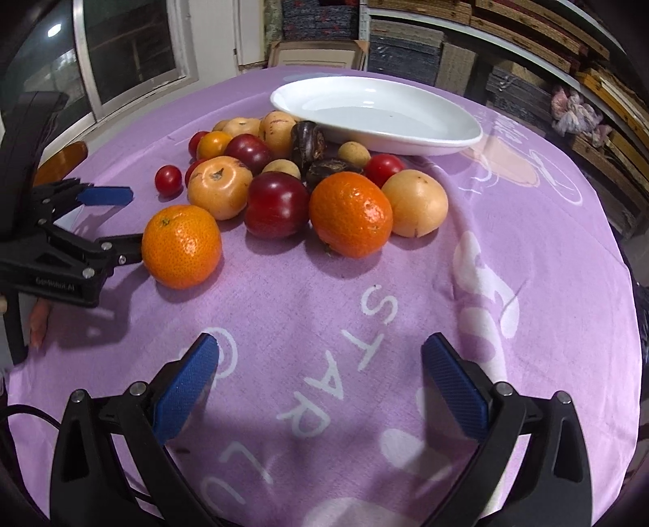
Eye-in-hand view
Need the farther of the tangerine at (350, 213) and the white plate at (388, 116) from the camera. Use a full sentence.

Between the tangerine at (350, 213) and the white plate at (388, 116), the object deeper in the scene is the white plate.

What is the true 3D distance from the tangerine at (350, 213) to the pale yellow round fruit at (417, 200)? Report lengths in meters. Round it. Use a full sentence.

The distance of the tangerine at (350, 213) from the pale yellow round fruit at (417, 200) is about 0.05 meters.

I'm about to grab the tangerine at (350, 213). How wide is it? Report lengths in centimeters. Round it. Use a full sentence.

The real-world width of the tangerine at (350, 213) is close to 5 centimeters.

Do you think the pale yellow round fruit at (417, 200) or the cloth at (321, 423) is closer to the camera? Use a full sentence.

Between the pale yellow round fruit at (417, 200) and the cloth at (321, 423), the lens is nearest to the cloth.

